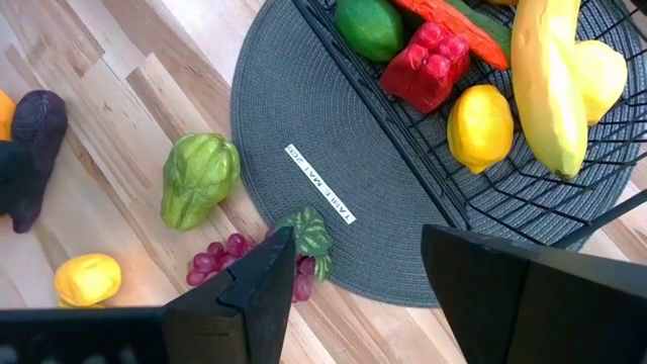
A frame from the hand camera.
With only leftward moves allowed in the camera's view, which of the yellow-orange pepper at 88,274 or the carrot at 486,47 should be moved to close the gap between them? The carrot
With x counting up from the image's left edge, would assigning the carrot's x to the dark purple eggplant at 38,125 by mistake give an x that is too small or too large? Too large
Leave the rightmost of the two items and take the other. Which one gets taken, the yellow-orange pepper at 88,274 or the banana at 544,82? The yellow-orange pepper
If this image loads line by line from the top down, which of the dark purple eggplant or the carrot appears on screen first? The carrot
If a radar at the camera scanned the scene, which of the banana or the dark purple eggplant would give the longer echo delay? The dark purple eggplant
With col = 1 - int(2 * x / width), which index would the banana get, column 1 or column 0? Column 0
